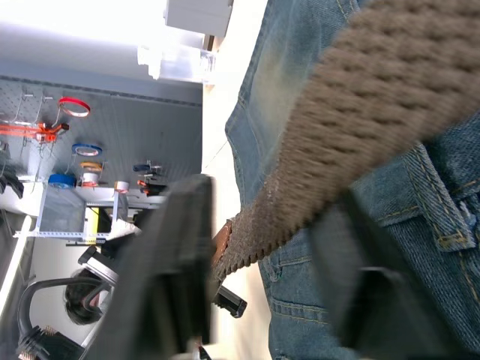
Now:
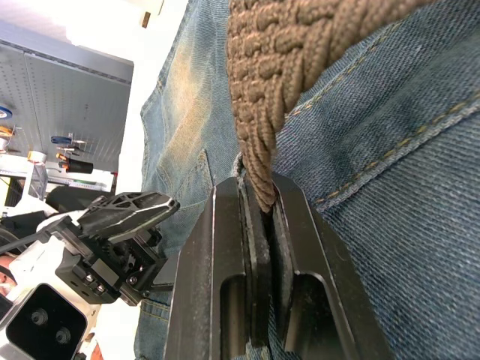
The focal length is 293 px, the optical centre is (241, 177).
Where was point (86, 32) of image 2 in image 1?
[166, 66]
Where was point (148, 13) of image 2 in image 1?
[211, 37]
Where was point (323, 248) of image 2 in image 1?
on the gripper
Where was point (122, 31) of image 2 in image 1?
[196, 59]
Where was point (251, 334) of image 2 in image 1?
on the gripper
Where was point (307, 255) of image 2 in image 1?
on the gripper
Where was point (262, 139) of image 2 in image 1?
moved
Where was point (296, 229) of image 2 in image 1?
on the gripper
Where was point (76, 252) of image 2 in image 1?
hidden
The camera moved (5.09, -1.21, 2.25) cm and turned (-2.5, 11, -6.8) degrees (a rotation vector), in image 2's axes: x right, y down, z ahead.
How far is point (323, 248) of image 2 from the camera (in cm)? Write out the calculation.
In image 1: it moves with the camera, so can't triangulate
Depth by eye ≈ 6.2 cm
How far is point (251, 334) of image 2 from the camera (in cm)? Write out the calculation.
In image 1: it moves with the camera, so can't triangulate
Depth by eye ≈ 6.5 cm
